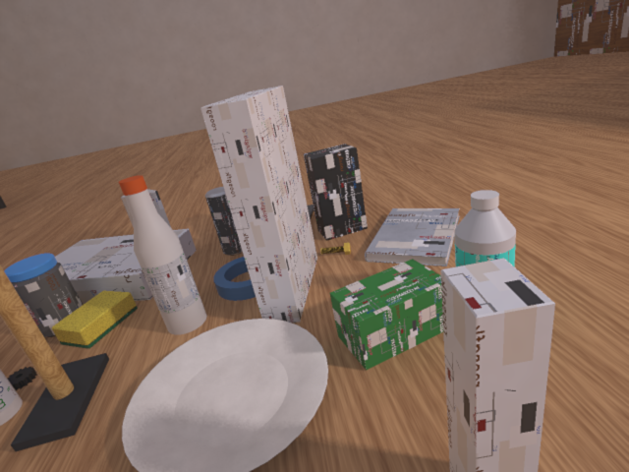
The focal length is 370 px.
Q: the box at <265, 197> or the can at <223, 221> nearer to camera
A: The box.
Q: What's the range from the camera to the spot at <231, 337>?
A: About 50.4 cm.
Q: how far between the bottle at <162, 262> and the can at <223, 221>
A: About 23.8 cm.
Q: Which of these is closer to the viewer: the book at <415, 237> or the bottle at <162, 262>?
A: The bottle.
Q: What's the distance to the spot at <127, 297> from the camera position?
A: About 62.3 cm.
Q: Not the pixel distance, the real one: how far is the book at <415, 237> from the spot at <127, 297>?
A: About 50.0 cm.
Q: Quick one: depth of the spot at <609, 219>?
A: About 62.8 cm.
Q: Depth-wise, how much farther is the spot at <550, 406> than the spot at <502, 382>?
A: About 14.6 cm.
